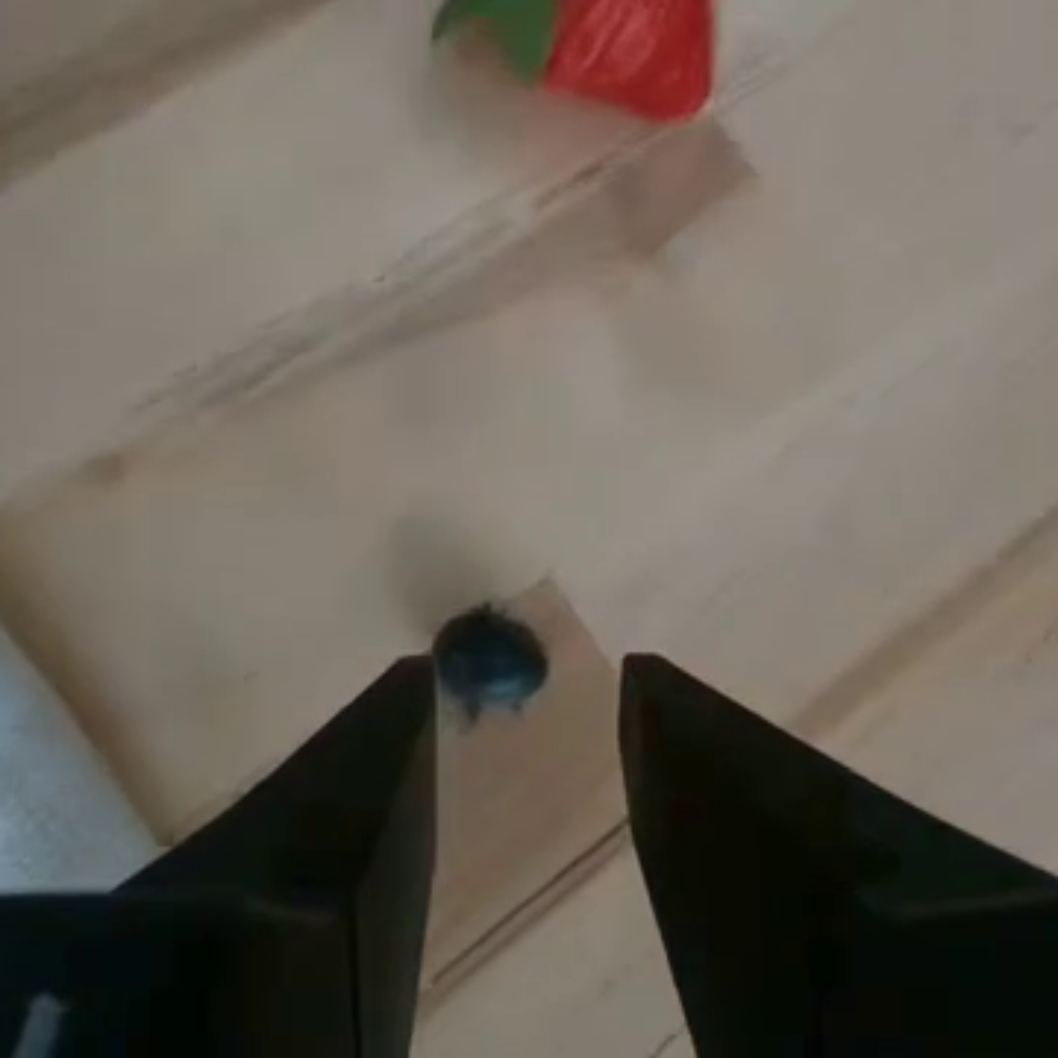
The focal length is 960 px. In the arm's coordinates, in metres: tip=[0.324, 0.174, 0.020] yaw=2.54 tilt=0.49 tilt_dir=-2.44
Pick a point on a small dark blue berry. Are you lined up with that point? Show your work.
Small dark blue berry: pixel (492, 662)
Where the gripper would land: (511, 685)
Offset right in the picture ≈ -0.003 m
Offset up in the picture ≈ 0.003 m
Picture right, in the arm's axes = (cos(yaw), sin(yaw)) = (cos(2.54), sin(2.54)) = (-0.824, 0.566)
Picture up, in the arm's axes = (-sin(yaw), cos(yaw)) = (-0.566, -0.824)
Move = offset right × picture right + offset up × picture up = -0.003 × (-0.824, 0.566) + 0.003 × (-0.566, -0.824) = (0.001, -0.004) m
Target = tip + move = (0.324, 0.174) + (0.001, -0.004) = (0.325, 0.170) m
Distance to move = √(0.001² + (-0.004)²) = 0.004 m
Lined up (within 0.02 m)? 0.004 < 0.02, so yes
